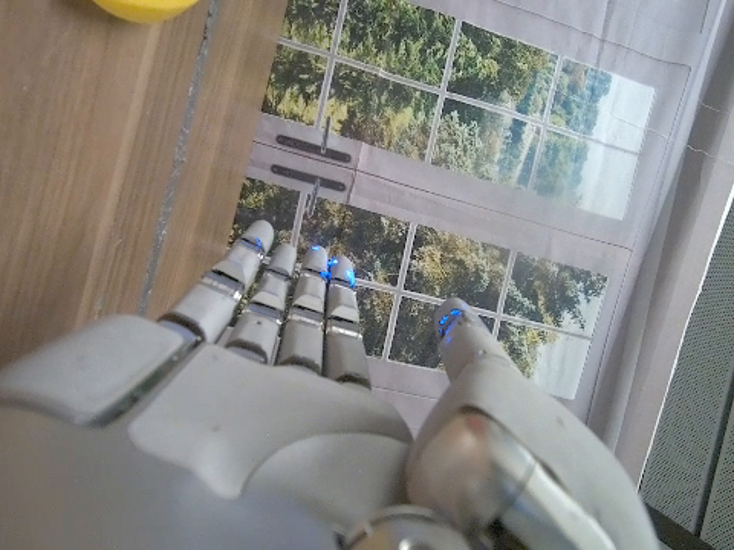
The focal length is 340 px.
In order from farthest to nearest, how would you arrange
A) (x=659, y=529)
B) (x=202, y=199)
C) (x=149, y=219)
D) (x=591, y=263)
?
(x=659, y=529), (x=591, y=263), (x=202, y=199), (x=149, y=219)

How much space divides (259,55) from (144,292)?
34.6 centimetres

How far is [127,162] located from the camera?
0.734ft

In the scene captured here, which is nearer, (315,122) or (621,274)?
(315,122)

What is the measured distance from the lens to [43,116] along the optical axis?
0.151 meters

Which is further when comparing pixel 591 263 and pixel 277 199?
pixel 591 263

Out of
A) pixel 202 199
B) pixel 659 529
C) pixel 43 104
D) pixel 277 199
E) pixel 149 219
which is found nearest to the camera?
pixel 43 104

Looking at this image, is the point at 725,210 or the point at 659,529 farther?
the point at 659,529

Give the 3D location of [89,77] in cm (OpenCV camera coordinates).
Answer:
(-14.4, -9.5, 17.4)

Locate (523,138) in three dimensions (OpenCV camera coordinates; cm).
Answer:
(28.1, -22.7, 64.1)

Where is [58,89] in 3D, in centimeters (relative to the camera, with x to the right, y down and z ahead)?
(-14.5, -8.1, 15.7)

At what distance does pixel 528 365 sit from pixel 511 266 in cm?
18.0

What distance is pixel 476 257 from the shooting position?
0.637 meters

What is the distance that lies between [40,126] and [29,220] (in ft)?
0.135

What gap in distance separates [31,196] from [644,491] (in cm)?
178.2

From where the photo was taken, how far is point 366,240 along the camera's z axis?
0.597 metres

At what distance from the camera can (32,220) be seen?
15.8 centimetres

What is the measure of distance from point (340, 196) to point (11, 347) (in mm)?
471

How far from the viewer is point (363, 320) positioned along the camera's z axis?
60.1 centimetres

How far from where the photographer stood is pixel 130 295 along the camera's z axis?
270 mm

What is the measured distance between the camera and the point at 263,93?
0.547 meters

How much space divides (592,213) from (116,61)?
2.424 feet

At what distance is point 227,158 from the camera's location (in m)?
0.439
